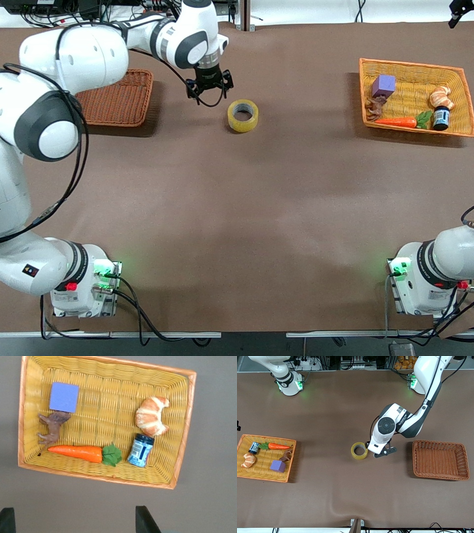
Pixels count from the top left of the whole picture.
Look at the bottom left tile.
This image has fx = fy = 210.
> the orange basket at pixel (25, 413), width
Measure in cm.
39.6 cm
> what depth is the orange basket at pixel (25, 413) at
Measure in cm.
48.0 cm
